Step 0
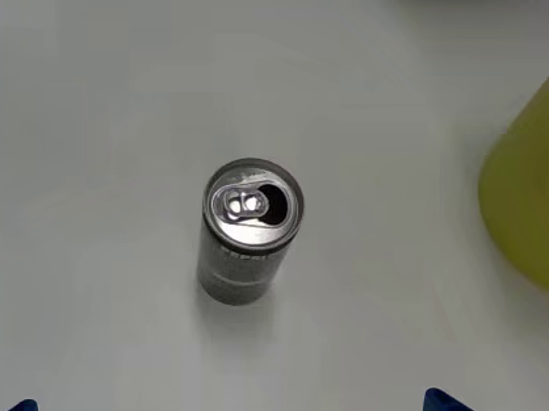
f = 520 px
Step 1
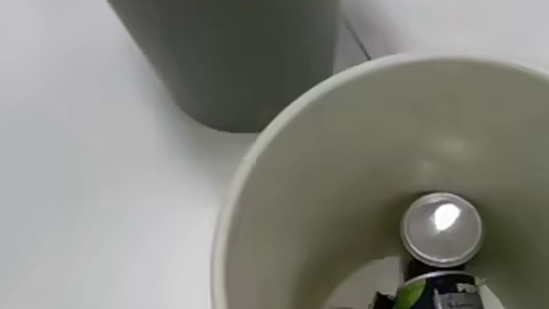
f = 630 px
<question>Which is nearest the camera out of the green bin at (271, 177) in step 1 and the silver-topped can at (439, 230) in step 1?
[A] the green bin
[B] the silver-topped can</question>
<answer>[A] the green bin</answer>
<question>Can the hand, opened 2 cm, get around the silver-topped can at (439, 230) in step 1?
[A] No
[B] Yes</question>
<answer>[A] No</answer>
